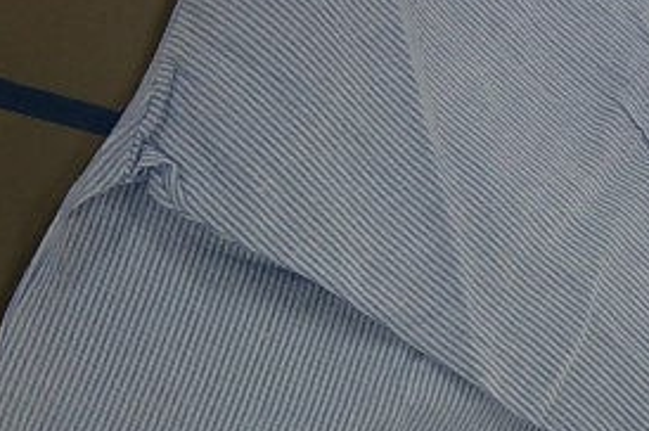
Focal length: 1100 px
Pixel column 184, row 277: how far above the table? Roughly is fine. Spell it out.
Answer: zero centimetres
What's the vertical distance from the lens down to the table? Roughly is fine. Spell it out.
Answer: thirty-seven centimetres
